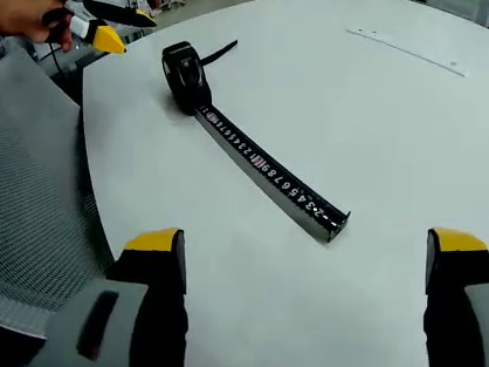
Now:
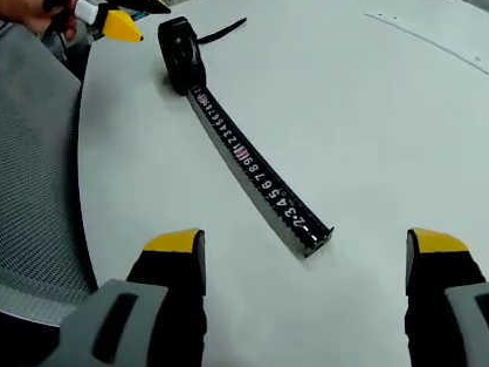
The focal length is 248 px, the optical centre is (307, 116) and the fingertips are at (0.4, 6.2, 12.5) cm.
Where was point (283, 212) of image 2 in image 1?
[304, 206]
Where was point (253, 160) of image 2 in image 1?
[270, 166]
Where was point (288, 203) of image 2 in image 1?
[307, 198]
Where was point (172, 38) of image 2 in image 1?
[179, 62]
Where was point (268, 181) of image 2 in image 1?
[286, 182]
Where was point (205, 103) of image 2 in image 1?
[215, 121]
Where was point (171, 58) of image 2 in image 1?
[178, 80]
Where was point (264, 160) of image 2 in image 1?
[281, 165]
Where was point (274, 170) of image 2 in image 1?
[290, 172]
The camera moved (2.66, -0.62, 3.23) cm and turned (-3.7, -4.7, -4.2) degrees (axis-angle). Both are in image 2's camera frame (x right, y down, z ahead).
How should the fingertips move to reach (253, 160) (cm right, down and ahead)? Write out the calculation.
In image 1: (270, 166)
Lens distortion: small
With the camera's turn undone = (270, 166) rotated by (3.7, 4.7, 4.2) degrees = (288, 147)
Disparity in x = 288 - 253 = 35 px
Pixels from centre = 288 - 307 = -19 px
Depth = (focal length * move right - pixels from centre * move ahead) / disparity = (248 * 2.66 - (-19) * 3.23) / 35 = (659.68 - (-61.37)) / 35 = 721.05 / 35 = 20.6 cm
Right of the camera = (x - centre x) * depth / focal length = (253 - 307) * 20.6 / 248 = -4.5 cm
Down from the camera = (y - centre y) * depth / focal length = (160 - 116) * 20.6 / 248 = 3.7 cm
From the fingertips = (right, down, depth) - fingertips = (-4.5, 3.7, 20.6) - (0.4, 6.2, 12.5) = (-4.9, -2.5, 8.1) cm
Between the fingers? no
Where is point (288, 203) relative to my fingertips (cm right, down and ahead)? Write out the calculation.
In image 1: (307, 198)
Lens distortion: small
With the camera's turn undone = (307, 198) rotated by (3.7, 4.7, 4.2) degrees = (322, 181)
Disparity in x = 322 - 288 = 34 px
Pixels from centre = 322 - 307 = 15 px
Depth = (focal length * move right - pixels from centre * move ahead) / disparity = (248 * 2.66 - 15 * 3.23) / 34 = (659.68 - 48.45) / 34 = 611.23 / 34 = 18.0 cm
Right of the camera ≈ -1.5 cm
Down from the camera ≈ 6.6 cm
From the fingertips = (right, down, depth) - fingertips = (-1.5, 6.6, 18.0) - (0.4, 6.2, 12.5) = (-1.9, 0.4, 5.5) cm
Between the fingers? no
